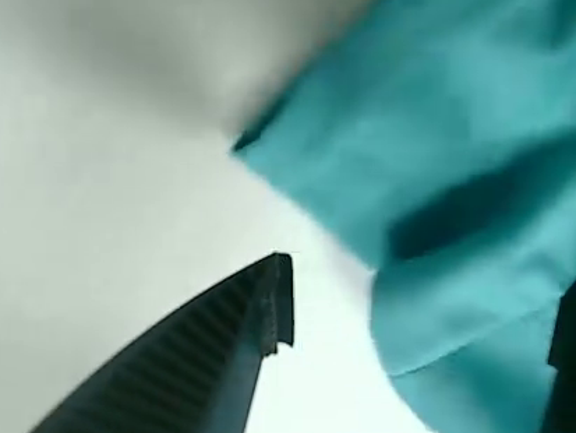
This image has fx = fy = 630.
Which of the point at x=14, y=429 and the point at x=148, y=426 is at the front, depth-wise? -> the point at x=148, y=426
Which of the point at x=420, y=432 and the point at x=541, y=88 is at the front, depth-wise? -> the point at x=541, y=88
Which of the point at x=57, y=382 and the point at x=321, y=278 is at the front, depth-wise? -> the point at x=321, y=278
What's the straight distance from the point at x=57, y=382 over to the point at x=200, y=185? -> 8.9 cm
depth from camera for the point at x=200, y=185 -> 14.8 cm
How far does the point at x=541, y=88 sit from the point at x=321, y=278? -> 7.0 cm
